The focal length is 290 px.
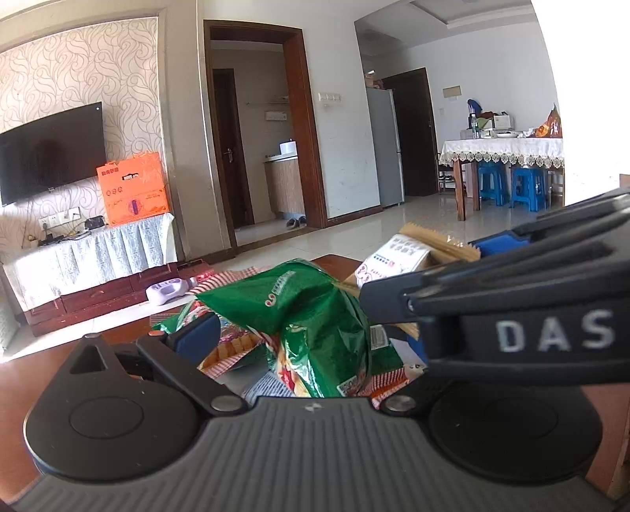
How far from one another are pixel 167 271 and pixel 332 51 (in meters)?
2.694

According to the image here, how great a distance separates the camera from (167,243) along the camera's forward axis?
1624 millimetres

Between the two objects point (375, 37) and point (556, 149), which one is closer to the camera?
point (556, 149)

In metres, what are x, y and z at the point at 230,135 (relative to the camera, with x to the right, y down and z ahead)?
(-1.062, -1.389, 3.365)

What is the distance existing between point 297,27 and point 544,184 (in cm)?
316.8

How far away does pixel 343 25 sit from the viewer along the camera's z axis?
2.663 m

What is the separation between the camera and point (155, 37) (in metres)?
1.647

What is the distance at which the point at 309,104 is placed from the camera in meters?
2.576

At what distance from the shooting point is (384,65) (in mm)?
4298

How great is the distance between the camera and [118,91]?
1.599 m

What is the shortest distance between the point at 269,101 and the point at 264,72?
451mm

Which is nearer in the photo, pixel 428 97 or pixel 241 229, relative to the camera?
pixel 241 229

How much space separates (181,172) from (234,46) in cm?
229.1

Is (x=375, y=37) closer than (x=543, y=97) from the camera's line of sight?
No

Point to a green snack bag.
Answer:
(311, 315)

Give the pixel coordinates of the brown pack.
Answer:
(410, 256)

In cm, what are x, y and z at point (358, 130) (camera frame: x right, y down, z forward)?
(45.6, -125.5, 296.3)

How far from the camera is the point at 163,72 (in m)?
1.741

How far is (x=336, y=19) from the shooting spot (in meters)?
2.604
